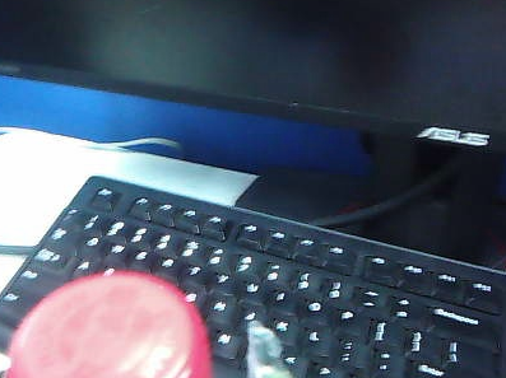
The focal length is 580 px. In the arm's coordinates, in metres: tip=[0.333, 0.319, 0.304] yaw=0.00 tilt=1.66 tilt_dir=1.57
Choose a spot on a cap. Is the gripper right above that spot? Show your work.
Cap: at (111, 351)
Spot straight below the gripper: (118, 346)
Offset right in the image ~ 0.000 m
Offset up in the image ~ -0.005 m
Image right, in the arm's axes = (cos(yaw), sin(yaw)) = (cos(0.00), sin(0.00)) = (1.000, 0.000)
Image up, in the arm's axes = (-sin(yaw), cos(yaw)) = (0.000, 1.000)
Move = offset right * image right + offset up * image up = 0.000 * (1.000, 0.000) + (-0.005) * (0.000, 1.000) = (0.000, -0.005) m
Target = tip + move = (0.333, 0.319) + (0.000, -0.005) = (0.333, 0.314) m
Distance to move = sqrt(0.000**2 + (-0.005)**2) = 0.005 m
Lined up (within 0.02 m)? 0.005 < 0.02, so yes
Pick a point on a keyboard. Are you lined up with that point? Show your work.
Keyboard: at (368, 302)
Spot straight below the gripper: (118, 346)
Offset right in the image ~ 0.108 m
Offset up in the image ~ 0.194 m
Image right, in the arm's axes = (cos(yaw), sin(yaw)) = (cos(0.00), sin(0.00)) = (1.000, 0.000)
Image up, in the arm's axes = (-sin(yaw), cos(yaw)) = (0.000, 1.000)
Move = offset right * image right + offset up * image up = 0.108 * (1.000, 0.000) + 0.194 * (0.000, 1.000) = (0.108, 0.194) m
Target = tip + move = (0.333, 0.319) + (0.108, 0.194) = (0.441, 0.513) m
Distance to move = sqrt(0.108**2 + 0.194**2) = 0.222 m
Lined up (within 0.02 m)? 0.222 >= 0.02, so no
